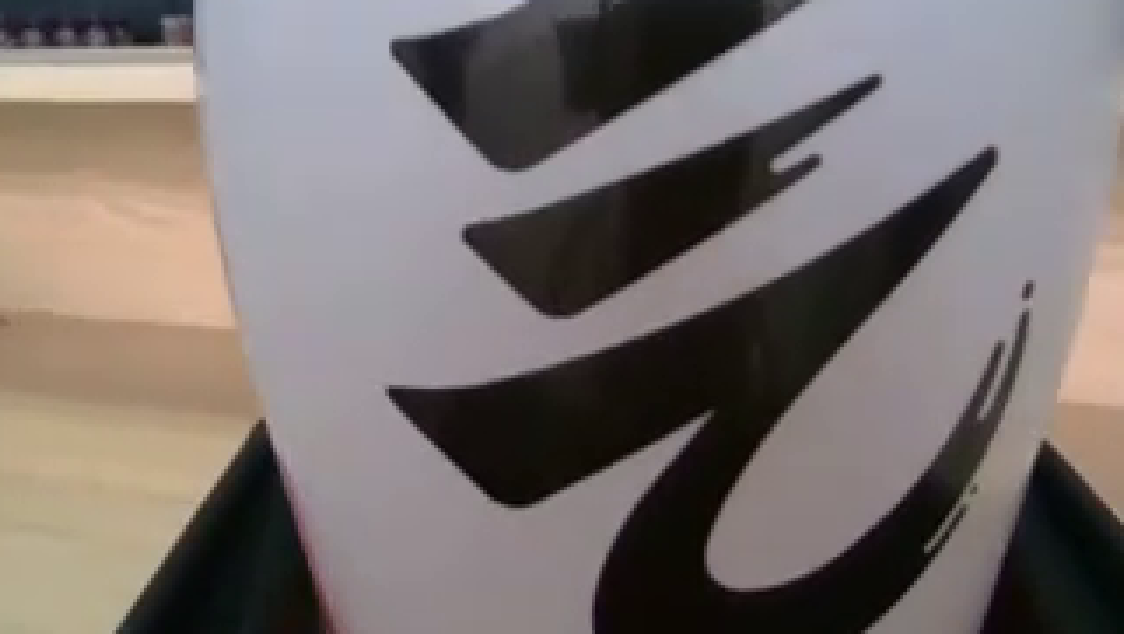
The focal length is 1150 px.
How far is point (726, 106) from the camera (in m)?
0.06
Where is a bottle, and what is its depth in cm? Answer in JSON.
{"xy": [639, 376], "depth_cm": 7.2}
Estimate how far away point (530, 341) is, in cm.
7.1
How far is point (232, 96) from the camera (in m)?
0.07
